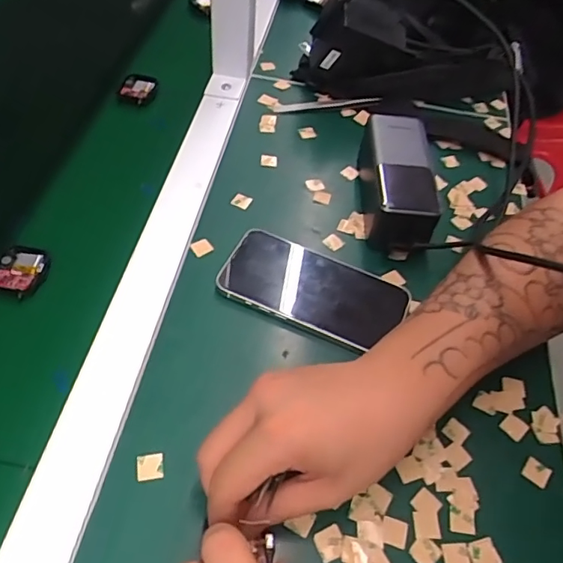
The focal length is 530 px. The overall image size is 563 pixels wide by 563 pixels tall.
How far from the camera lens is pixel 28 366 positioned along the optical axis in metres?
0.524

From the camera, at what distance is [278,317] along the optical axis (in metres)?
0.410

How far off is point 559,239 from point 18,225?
36.21 inches

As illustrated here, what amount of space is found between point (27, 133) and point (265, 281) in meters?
0.664

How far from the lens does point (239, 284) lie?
1.359 feet

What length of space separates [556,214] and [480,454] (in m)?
0.179

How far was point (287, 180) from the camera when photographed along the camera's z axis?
1.698 feet

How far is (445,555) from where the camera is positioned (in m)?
0.320

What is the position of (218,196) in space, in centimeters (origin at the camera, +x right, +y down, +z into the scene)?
(-5.7, -7.8, 48.9)

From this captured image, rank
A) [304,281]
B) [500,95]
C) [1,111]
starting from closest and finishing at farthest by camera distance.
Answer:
1. [304,281]
2. [500,95]
3. [1,111]

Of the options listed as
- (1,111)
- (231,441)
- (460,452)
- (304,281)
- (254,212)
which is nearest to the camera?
(231,441)

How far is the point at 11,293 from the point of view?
40.1cm

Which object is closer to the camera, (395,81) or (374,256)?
(374,256)

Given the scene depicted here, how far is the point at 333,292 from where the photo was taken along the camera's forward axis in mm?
428

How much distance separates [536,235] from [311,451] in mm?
231

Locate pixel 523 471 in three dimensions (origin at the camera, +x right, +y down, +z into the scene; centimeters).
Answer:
(16.4, 12.8, 36.0)

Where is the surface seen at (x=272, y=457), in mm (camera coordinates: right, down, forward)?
(-5, 88, 266)

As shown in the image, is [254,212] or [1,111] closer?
[254,212]

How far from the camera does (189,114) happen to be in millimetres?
589

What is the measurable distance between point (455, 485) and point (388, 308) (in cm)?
13.8

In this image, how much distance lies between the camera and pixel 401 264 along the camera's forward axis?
1.520ft

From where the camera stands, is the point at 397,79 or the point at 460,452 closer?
the point at 460,452

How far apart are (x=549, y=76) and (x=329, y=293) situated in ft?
3.521
